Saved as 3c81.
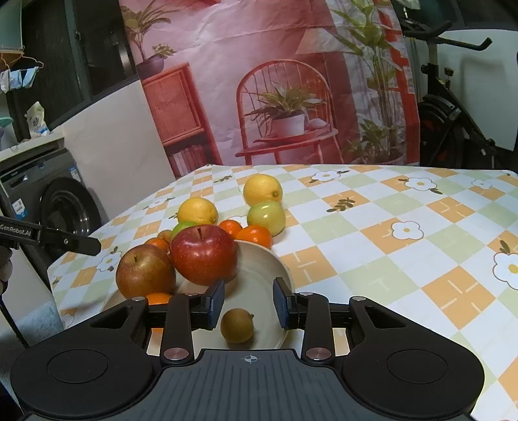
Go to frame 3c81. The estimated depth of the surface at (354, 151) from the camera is 40.2 inches.
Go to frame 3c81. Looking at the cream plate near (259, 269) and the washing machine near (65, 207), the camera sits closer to the cream plate.
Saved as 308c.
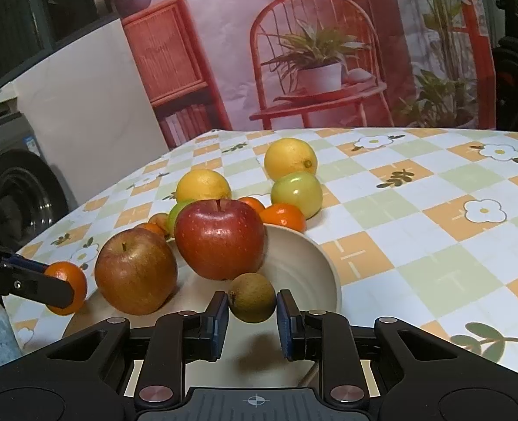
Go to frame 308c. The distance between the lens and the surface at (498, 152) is 12.2 inches.
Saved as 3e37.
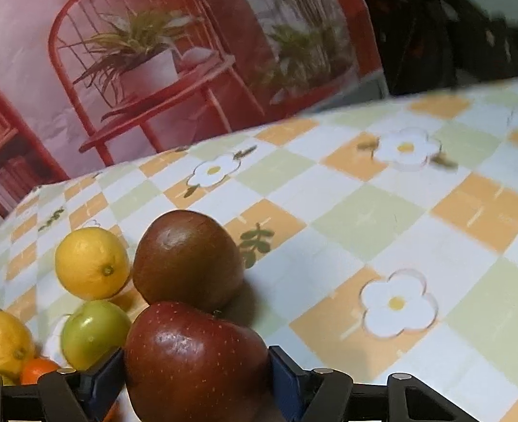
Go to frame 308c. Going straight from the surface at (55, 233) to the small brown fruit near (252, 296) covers 19.6 inches.
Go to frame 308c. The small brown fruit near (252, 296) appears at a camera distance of 5.4 inches.
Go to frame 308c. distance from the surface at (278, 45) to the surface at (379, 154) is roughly 26.2 inches
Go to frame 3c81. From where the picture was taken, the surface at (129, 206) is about 52.9 inches away.
